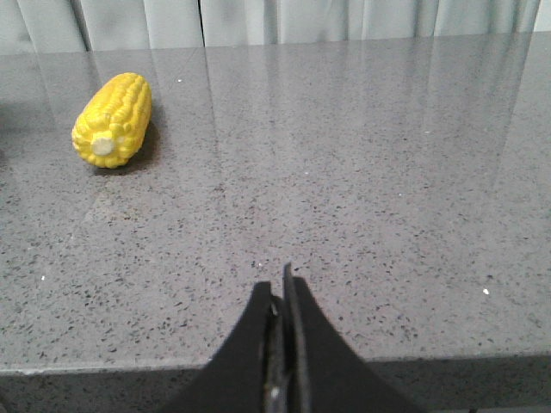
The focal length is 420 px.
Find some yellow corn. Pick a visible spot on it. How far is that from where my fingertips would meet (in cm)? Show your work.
Where the fingertips would meet: at (283, 312), depth ≈ 11.7 cm
Yellow corn: at (112, 124), depth ≈ 30.8 cm
Forward = object depth − fingertip depth = 30.8 − 11.7 = 19.1 cm
Right of the fingertips ≈ -11.9 cm
Down from the fingertips ≈ -8.4 cm
Total distance = √(forward² + right² + down²) = √(19.1² + (-11.9)² + (-8.4)²) = 24.0 cm
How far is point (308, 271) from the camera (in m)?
0.222
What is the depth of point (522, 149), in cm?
33.4
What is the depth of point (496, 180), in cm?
29.5
